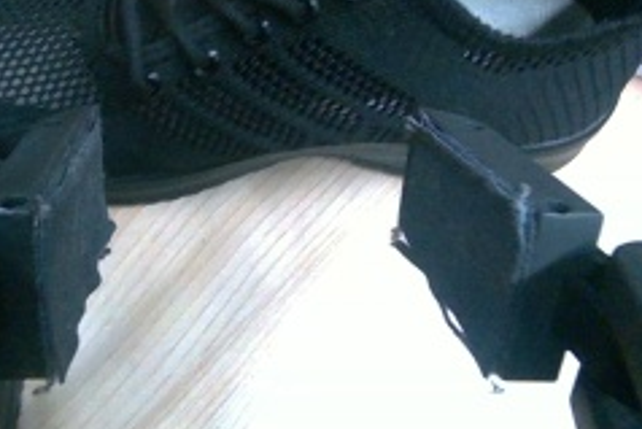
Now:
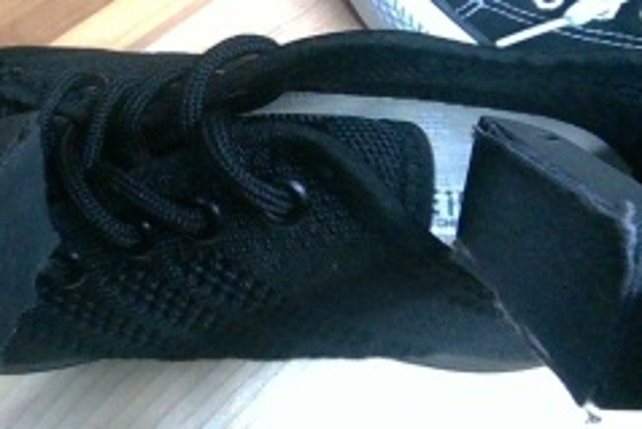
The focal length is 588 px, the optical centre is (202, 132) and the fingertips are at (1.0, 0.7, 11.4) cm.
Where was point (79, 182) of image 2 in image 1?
out of view
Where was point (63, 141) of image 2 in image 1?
out of view
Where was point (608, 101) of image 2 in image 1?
out of view
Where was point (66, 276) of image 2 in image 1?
[202, 75]
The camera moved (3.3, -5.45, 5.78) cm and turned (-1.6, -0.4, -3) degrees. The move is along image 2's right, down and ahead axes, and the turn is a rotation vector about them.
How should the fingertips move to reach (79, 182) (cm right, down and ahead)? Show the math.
In image 1: out of view, so can't triangulate
Depth: about 11.9 cm
Right of the camera = (x - centre x) * depth / focal length = (79 - 202) * 11.9 / 588 = -2.5 cm
Down from the camera = (y - centre y) * depth / focal length = (182 - 132) * 11.9 / 588 = 1.0 cm
Offset = (right, down, depth) - fingertips = (-2.5, 1.0, 11.9) - (1.0, 0.7, 11.4) = (-3.5, 0.3, 0.5) cm
Between the fingers? maybe
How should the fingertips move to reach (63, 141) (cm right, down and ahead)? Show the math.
In image 1: out of view, so can't triangulate
Depth: about 11.8 cm
Right of the camera = (x - centre x) * depth / focal length = (63 - 202) * 11.8 / 588 = -2.8 cm
Down from the camera = (y - centre y) * depth / focal length = (141 - 132) * 11.8 / 588 = 0.2 cm
Offset = (right, down, depth) - fingertips = (-2.8, 0.2, 11.8) - (1.0, 0.7, 11.4) = (-3.8, -0.5, 0.4) cm
Between the fingers? maybe
